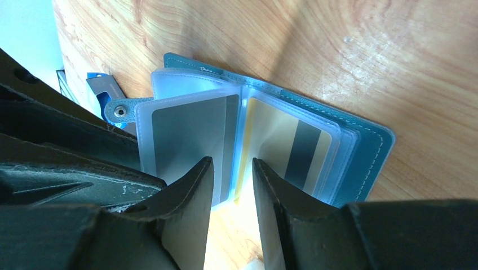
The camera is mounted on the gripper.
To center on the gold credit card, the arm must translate right.
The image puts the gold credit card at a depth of 132 millimeters.
